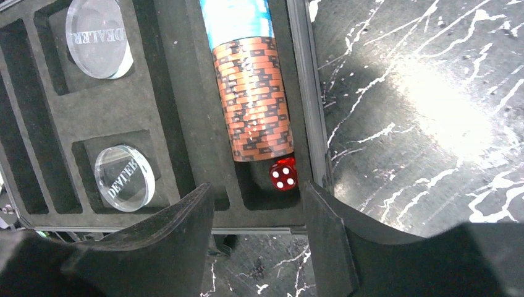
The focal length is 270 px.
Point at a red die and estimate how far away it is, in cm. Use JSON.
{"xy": [282, 171], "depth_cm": 17.6}
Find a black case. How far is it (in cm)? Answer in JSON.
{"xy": [73, 114], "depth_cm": 22.2}
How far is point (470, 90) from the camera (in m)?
0.17
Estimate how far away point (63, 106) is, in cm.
22.4
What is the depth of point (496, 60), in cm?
16.3
